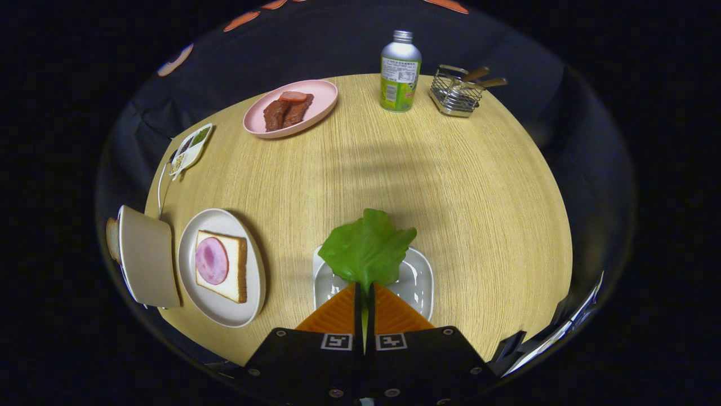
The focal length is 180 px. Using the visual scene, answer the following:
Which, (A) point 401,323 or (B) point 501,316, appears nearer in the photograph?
(A) point 401,323

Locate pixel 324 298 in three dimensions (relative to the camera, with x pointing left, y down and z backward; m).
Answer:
(0.051, 0.122, -0.197)

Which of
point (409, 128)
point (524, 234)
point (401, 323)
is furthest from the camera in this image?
point (409, 128)

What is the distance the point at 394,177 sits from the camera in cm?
25.5

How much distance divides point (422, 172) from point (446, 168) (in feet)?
0.134

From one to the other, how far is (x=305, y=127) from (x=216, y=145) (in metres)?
0.263

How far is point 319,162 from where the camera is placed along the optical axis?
27.2 centimetres

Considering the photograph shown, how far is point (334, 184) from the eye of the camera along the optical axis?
0.256 meters

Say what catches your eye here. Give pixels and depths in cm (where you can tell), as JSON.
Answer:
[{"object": "small white tray", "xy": [420, 278], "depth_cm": 20.0}, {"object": "green lettuce leaf", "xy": [367, 247], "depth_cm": 15.7}, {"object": "green-labelled metal bottle", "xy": [400, 71]}, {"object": "white plate", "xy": [217, 307]}, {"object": "small divided dish", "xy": [190, 148]}, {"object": "round pink ham slice", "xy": [212, 261], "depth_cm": 19.4}]

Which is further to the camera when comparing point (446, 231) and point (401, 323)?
point (446, 231)

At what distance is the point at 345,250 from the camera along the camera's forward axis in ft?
0.543

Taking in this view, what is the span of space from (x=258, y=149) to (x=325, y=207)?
0.203 metres

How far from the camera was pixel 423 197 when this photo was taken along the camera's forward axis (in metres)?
0.241

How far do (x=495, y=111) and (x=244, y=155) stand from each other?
0.607 m

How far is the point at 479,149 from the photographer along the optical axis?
0.272 meters

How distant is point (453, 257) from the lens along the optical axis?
0.689 ft

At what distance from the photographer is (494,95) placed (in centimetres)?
41.5

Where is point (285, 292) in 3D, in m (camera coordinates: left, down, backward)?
(0.107, 0.124, -0.205)
